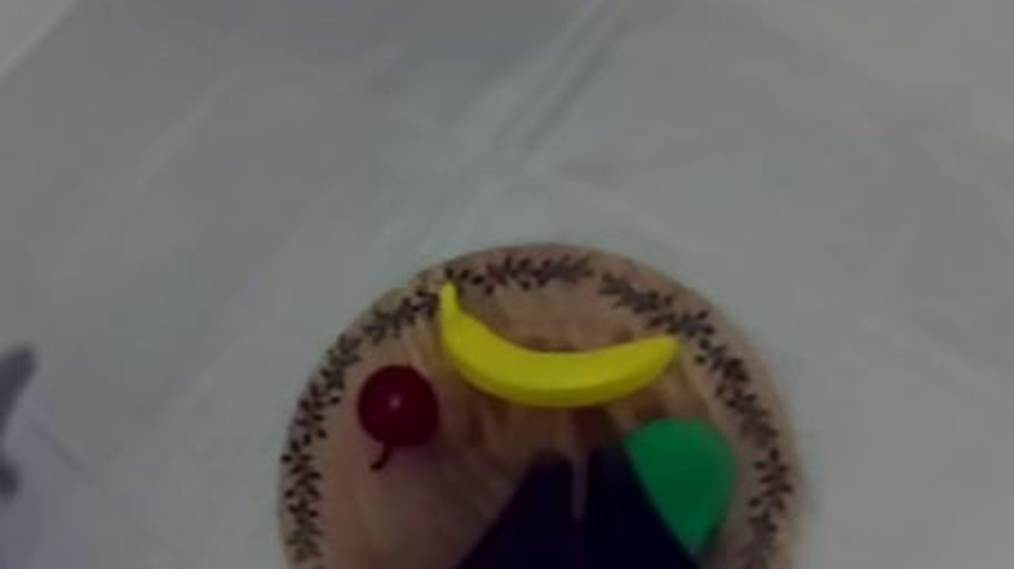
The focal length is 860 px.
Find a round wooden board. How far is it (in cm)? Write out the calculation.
Position in the image: (379, 528)
Edge pixels: (282, 457), (788, 420)
Size in pixels = sqrt((788 - 282)^2 + (457 - 420)^2) = 507 px
Real size ≈ 30.1 cm
Depth = focal length * real size / size in pixels = 860 * 30.1 / 507 = 51.1 cm
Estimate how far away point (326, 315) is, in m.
0.534
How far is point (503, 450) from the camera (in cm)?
49.5
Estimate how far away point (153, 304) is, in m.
0.541
